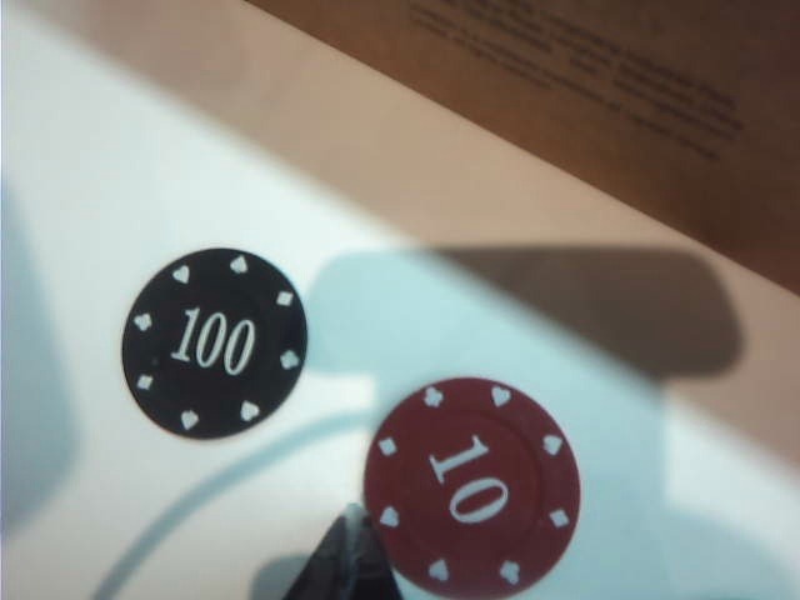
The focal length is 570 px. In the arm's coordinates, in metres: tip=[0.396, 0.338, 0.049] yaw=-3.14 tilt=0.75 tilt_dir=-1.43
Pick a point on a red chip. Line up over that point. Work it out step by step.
Red chip: pixel (473, 486)
Spot straight below the gripper: (366, 509)
Gap right in the picture ≈ 0.019 m
Gap up in the picture ≈ 0.005 m
Picture right, in the arm's axes = (cos(yaw), sin(yaw)) = (cos(-3.14), sin(-3.14)) = (-1.000, -0.002)
Picture up, in the arm's axes = (-sin(yaw), cos(yaw)) = (0.002, -1.000)
Move = gap right * picture right + gap up * picture up = 0.019 * (-1.000, -0.002) + 0.005 * (0.002, -1.000) = (-0.019, -0.005) m
Goal = tip + move = (0.396, 0.338) + (-0.019, -0.005) = (0.377, 0.333) m
Distance to move = sqrt((-0.019)^2 + (-0.005)^2) = 0.01965 m
Lined up already (within 0.02 m)? 0.01965 < 0.02, so yes
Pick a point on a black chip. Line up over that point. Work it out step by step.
Black chip: pixel (215, 336)
Spot straight below the gripper: (366, 509)
Gap right in the picture ≈ -0.032 m
Gap up in the picture ≈ 0.032 m
Picture right, in the arm's axes = (cos(yaw), sin(yaw)) = (cos(-3.14), sin(-3.14)) = (-1.000, -0.002)
Picture up, in the arm's axes = (-sin(yaw), cos(yaw)) = (0.002, -1.000)
Move = gap right * picture right + gap up * picture up = -0.032 * (-1.000, -0.002) + 0.032 * (0.002, -1.000) = (0.032, -0.032) m
Goal = tip + move = (0.396, 0.338) + (0.032, -0.032) = (0.428, 0.306) m
Distance to move = sqrt(0.032^2 + (-0.032)^2) = 0.045 m
Lined up already (within 0.02 m)? 0.045 >= 0.02, so no
